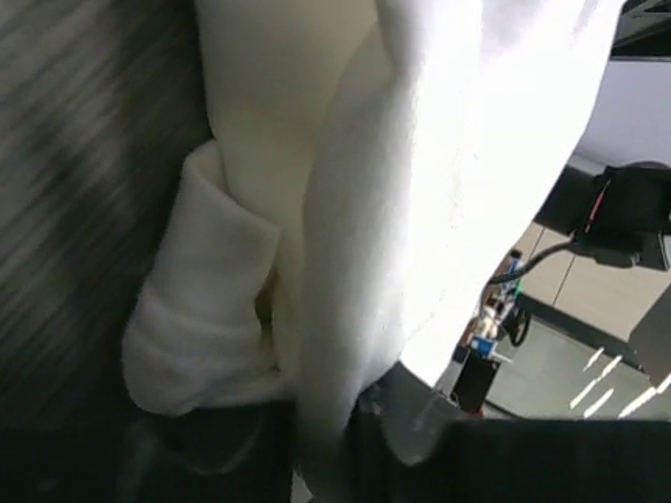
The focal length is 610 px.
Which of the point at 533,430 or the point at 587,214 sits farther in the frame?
the point at 587,214

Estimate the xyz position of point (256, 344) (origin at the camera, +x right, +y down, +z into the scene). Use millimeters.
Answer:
(-11, 13, 87)

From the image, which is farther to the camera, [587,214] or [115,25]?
[587,214]

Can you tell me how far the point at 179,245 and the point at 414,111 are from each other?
33 millimetres

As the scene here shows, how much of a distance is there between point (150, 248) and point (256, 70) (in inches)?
1.07

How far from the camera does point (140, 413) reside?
9.5cm

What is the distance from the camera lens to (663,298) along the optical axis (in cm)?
122.5

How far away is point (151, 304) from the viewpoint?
0.078 meters

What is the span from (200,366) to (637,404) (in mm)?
4578

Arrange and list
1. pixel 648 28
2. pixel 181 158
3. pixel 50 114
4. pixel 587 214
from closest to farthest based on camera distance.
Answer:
pixel 50 114, pixel 181 158, pixel 648 28, pixel 587 214

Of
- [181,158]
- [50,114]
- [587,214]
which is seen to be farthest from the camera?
[587,214]

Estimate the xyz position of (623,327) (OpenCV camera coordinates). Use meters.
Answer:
(1.972, 0.522, 4.160)

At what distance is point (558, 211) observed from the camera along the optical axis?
0.554 meters

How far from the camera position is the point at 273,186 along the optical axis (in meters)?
0.078

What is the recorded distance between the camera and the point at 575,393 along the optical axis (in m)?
4.200

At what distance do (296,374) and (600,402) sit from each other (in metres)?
4.527

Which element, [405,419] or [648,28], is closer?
[405,419]

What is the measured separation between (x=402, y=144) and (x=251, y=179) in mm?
20

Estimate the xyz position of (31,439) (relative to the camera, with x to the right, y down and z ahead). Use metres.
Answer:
(-0.017, 0.010, 0.033)

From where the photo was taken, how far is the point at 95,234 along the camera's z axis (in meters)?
0.068

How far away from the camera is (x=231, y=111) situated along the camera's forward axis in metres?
0.074

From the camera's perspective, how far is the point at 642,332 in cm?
125.4
